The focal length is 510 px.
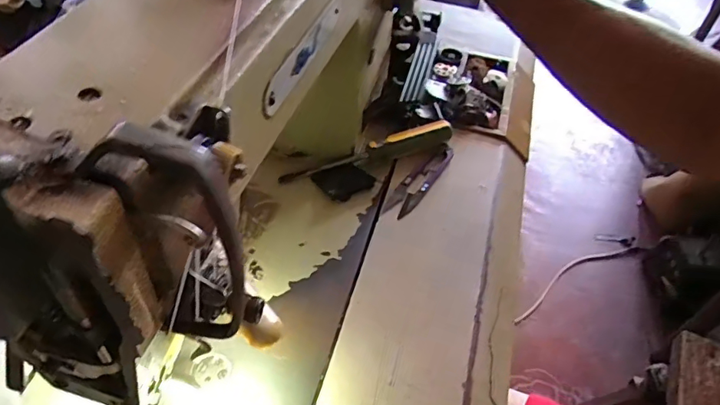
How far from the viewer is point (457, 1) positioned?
0.691 metres

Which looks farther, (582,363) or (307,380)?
(582,363)

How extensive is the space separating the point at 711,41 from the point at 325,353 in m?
2.051

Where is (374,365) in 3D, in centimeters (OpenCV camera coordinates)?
(1.0, 11.0, 34.7)

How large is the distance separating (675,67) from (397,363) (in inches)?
12.13

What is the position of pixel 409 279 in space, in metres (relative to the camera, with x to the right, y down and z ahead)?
(0.039, 0.060, 0.402)

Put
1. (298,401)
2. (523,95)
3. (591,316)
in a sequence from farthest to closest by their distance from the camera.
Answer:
(591,316) > (523,95) > (298,401)

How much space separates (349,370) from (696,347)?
628mm

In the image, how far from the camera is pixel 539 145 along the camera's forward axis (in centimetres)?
185.4

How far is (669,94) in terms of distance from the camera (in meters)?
0.406

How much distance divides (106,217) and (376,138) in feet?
1.283

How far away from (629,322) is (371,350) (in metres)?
1.196

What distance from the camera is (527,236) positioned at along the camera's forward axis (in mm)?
1495

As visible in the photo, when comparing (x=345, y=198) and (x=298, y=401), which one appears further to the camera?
(x=345, y=198)

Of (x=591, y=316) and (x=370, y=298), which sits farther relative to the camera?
(x=591, y=316)

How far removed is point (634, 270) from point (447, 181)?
3.840 ft

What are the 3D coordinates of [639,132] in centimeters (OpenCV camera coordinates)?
(22.1, -5.6, 41.3)

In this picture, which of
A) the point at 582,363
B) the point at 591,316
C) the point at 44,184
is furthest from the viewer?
the point at 591,316

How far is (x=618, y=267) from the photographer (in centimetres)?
142.3

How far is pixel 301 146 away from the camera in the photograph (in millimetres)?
480

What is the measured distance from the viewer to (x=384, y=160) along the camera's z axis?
1.576 feet

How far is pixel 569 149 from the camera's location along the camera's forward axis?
72.16 inches

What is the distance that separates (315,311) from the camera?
371 mm
